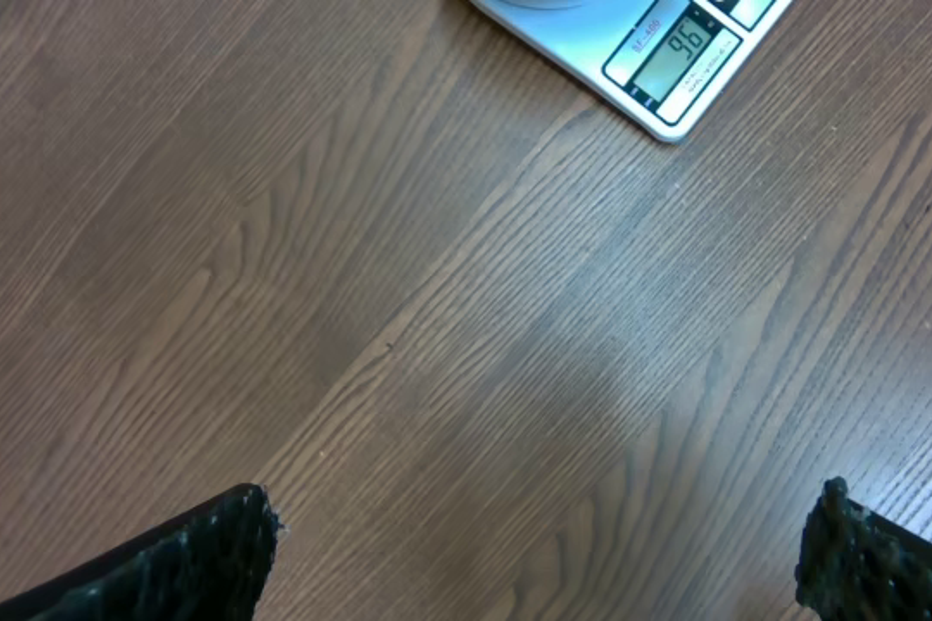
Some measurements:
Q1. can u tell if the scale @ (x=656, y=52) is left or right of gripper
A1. right

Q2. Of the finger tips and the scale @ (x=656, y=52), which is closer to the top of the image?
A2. the scale @ (x=656, y=52)

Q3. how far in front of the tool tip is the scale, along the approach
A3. around 29.2 centimeters

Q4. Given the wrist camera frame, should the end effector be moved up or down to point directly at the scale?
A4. up

